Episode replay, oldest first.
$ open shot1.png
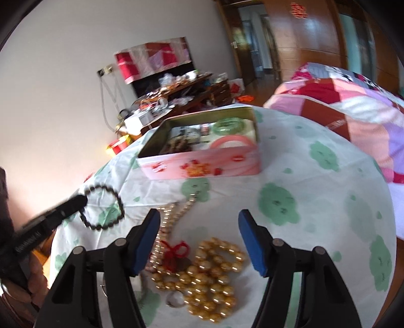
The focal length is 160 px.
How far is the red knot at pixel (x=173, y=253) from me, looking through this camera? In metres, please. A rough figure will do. 0.14
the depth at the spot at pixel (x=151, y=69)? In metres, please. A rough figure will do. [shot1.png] 1.31
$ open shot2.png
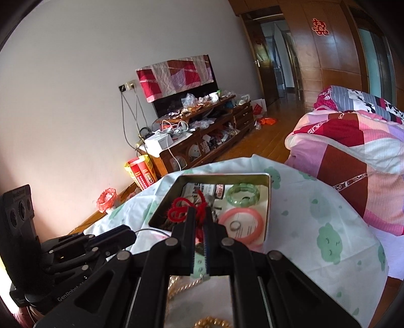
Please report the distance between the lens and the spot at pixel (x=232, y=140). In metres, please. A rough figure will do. 1.76
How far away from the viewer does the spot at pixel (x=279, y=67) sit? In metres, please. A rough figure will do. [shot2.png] 3.16
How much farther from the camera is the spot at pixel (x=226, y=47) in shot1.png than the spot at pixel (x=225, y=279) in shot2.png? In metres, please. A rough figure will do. 2.10
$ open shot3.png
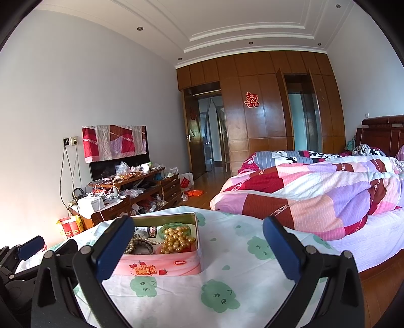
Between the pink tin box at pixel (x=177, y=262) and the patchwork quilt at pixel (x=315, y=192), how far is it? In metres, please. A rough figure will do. 0.57
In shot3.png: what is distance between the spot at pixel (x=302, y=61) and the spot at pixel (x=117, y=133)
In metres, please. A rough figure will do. 3.64
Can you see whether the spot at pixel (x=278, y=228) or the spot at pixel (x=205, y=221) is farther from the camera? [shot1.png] spot at pixel (x=205, y=221)
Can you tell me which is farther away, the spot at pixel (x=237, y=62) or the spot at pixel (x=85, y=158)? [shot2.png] spot at pixel (x=237, y=62)
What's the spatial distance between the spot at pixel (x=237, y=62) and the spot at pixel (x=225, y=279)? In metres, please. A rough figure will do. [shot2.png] 2.81
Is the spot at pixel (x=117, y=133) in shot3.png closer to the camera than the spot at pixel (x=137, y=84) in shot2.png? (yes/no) no
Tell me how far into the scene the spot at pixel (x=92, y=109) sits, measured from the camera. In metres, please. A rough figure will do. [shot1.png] 1.13
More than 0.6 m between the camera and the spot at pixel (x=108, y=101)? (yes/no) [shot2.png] yes
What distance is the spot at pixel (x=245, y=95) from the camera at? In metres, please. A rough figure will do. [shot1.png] 2.42
